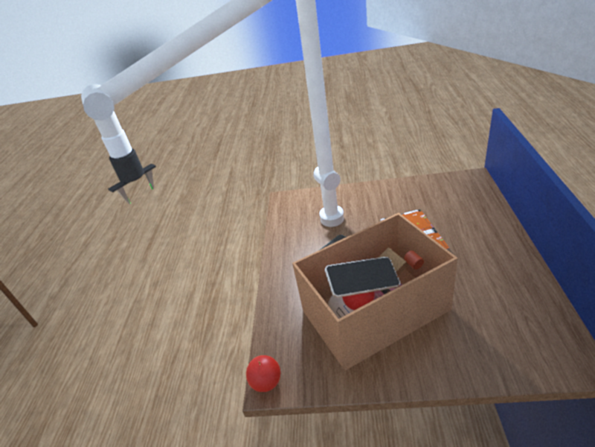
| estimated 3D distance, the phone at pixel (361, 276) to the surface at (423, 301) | 6 inches |
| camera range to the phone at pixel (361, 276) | 36 inches |
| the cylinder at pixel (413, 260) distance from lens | 37 inches |
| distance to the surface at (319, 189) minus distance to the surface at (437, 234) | 12 inches |
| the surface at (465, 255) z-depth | 44 inches |
